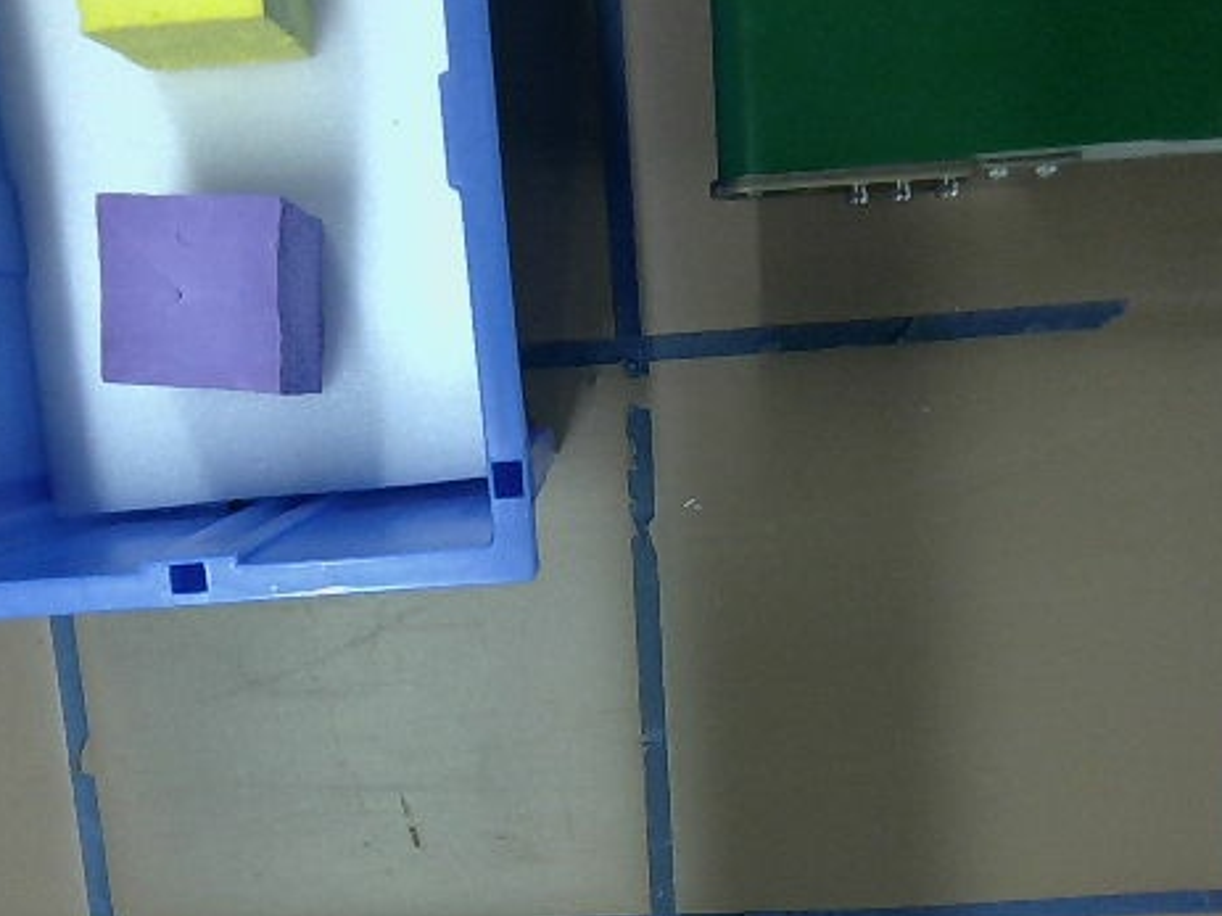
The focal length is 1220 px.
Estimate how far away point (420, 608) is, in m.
0.495
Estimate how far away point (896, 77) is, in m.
0.379
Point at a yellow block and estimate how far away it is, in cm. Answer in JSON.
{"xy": [188, 1], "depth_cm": 37.1}
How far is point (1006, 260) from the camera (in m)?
0.454
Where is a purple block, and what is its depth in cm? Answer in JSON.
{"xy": [209, 291], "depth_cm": 38.5}
